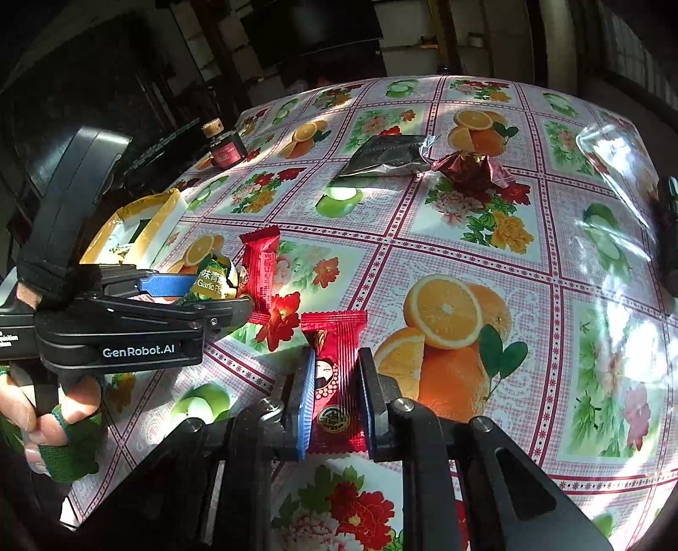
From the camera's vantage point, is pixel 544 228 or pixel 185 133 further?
pixel 185 133

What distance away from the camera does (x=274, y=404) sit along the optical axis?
0.249 ft

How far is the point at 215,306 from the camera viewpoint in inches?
5.44

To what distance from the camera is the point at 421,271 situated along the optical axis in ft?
0.507

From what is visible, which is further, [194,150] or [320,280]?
[194,150]

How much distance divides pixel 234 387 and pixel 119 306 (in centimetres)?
8.3

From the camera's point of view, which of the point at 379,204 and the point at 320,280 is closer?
the point at 320,280

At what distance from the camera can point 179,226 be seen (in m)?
0.301

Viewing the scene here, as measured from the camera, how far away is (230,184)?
0.326 meters

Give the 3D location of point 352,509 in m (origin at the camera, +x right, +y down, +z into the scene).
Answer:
(0.007, 0.101, 0.087)

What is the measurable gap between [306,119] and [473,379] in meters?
0.417

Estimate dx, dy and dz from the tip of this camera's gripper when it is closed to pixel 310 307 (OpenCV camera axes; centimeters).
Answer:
(-1.7, -2.3, 3.3)

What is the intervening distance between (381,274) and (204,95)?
11.086 ft

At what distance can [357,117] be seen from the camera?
11.80 inches

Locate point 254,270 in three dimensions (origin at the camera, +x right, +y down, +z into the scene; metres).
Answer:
(-0.056, -0.011, 0.174)

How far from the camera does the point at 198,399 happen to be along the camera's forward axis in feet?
0.460

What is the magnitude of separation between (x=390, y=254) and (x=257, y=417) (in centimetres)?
13.2

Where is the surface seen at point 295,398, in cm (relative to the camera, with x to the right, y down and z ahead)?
(-1.3, 3.6, 7.9)

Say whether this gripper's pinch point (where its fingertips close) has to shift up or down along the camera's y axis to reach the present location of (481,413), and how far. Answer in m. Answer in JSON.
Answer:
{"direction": "down", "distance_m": 0.023}

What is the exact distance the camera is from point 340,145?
293 mm

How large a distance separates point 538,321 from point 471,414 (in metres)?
0.066

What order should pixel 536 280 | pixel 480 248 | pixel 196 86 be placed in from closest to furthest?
pixel 536 280
pixel 480 248
pixel 196 86

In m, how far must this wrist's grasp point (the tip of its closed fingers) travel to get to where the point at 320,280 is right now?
0.060

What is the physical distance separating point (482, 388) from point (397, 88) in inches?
15.60

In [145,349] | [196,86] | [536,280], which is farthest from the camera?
[196,86]

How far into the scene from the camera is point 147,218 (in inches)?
13.57

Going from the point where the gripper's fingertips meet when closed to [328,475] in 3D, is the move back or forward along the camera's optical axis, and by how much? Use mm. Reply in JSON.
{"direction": "back", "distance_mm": 29}
